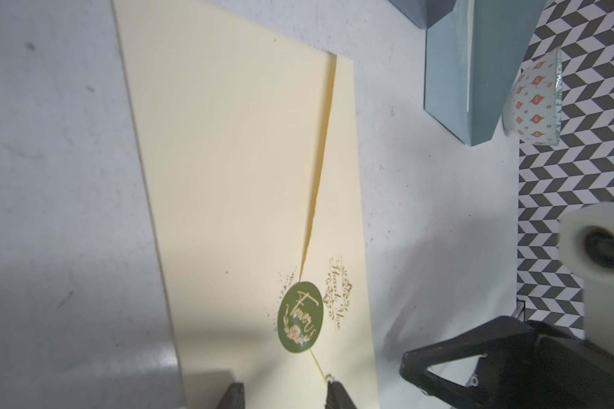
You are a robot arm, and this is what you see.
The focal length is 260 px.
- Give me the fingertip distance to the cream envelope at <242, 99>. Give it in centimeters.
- around 10.0 centimeters
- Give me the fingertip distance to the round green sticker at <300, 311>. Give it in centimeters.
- around 3.6 centimeters
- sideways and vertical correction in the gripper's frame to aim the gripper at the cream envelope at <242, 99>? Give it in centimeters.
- left by 1.1 centimeters / up by 8.7 centimeters
